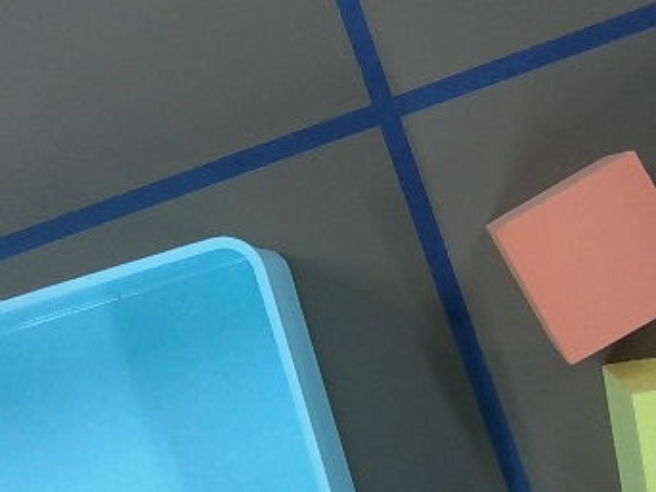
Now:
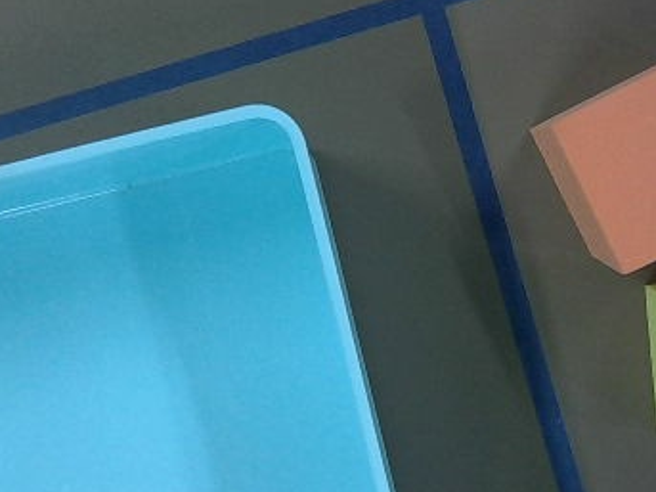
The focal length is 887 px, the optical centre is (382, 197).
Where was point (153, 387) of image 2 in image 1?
[149, 484]
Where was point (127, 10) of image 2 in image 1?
[111, 136]
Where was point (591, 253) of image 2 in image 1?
[549, 340]
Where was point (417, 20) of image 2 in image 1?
[376, 130]
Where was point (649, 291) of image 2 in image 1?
[605, 372]
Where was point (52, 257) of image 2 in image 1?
[51, 367]
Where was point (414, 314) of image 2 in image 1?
[388, 403]
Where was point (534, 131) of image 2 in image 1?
[489, 227]
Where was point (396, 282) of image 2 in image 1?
[370, 374]
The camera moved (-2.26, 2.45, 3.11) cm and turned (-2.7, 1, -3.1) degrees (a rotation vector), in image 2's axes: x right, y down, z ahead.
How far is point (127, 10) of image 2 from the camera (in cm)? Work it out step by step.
In image 1: (111, 136)
Lens distortion: small
With the camera's turn undone = (111, 136) rotated by (2.7, -1, 3.1) degrees = (98, 78)
Shift in y = 78 − 10 = 68 px
Pixels from centre = 78 − 197 = -119 px
Depth = (focal length × move down − pixels from centre × move ahead) / shift = (887 × 2.45 − (-119) × 3.11) / 68 = (2173.15 − (-370.09)) / 68 = 2543.24 / 68 = 37.4 cm
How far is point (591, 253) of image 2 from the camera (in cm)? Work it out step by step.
In image 1: (549, 340)
Lens distortion: small
With the camera's turn undone = (549, 340) rotated by (2.7, -1, 3.1) degrees = (525, 305)
Shift in x = 525 − 591 = -66 px
Pixels from centre = 525 − 382 = 143 px
Depth = (focal length × move right − pixels from centre × move ahead) / shift = (887 × (-2.26) − 143 × 3.11) / (-66) = (-2004.62 − 444.73) / (-66) = -2449.35 / (-66) = 37.1 cm
